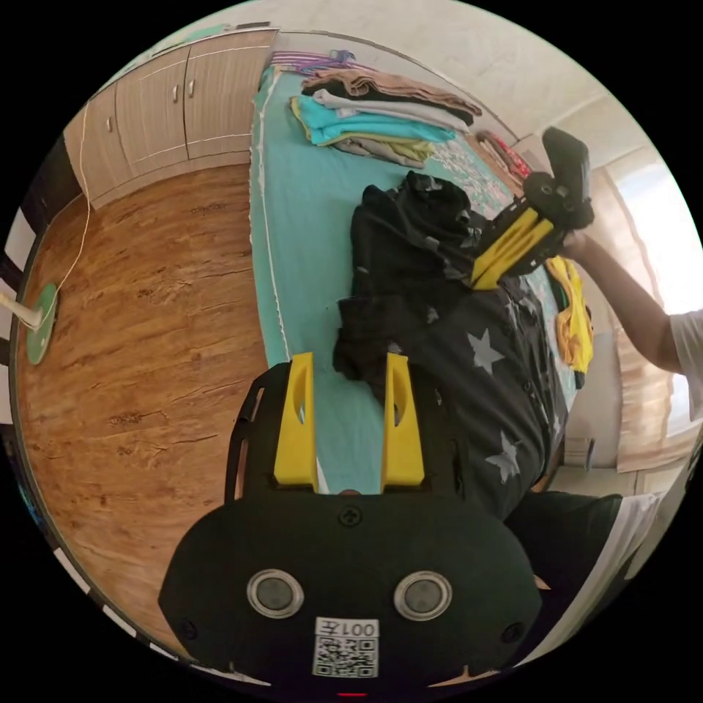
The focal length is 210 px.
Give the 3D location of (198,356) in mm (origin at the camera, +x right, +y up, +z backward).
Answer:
(-570, 2, -617)

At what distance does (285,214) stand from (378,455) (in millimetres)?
306

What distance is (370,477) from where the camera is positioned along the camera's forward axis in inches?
7.54

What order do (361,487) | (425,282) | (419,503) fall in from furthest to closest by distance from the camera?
(425,282) → (361,487) → (419,503)

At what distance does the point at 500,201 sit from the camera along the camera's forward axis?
0.601 m

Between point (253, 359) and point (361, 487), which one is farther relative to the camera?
point (253, 359)

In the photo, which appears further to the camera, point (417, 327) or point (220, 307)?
point (220, 307)

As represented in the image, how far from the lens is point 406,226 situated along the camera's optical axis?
26.0 cm

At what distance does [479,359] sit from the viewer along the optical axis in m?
0.284

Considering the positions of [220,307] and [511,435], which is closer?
[511,435]

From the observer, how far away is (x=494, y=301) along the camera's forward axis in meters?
0.313

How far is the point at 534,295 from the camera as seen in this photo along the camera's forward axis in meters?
0.435

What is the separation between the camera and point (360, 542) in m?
0.040

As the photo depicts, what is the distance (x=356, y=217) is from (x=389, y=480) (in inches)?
11.77

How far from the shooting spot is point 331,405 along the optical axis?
19.4 cm

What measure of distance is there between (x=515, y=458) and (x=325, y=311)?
1.189ft

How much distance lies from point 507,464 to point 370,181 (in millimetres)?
534

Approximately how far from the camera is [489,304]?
309 mm

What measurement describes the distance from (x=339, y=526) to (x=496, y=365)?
0.348 m

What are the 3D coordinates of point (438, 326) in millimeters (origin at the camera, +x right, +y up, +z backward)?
(110, 40, -262)

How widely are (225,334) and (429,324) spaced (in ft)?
2.325

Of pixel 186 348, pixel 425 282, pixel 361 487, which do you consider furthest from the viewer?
pixel 186 348

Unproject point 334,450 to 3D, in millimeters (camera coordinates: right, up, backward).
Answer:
(-21, -91, -187)
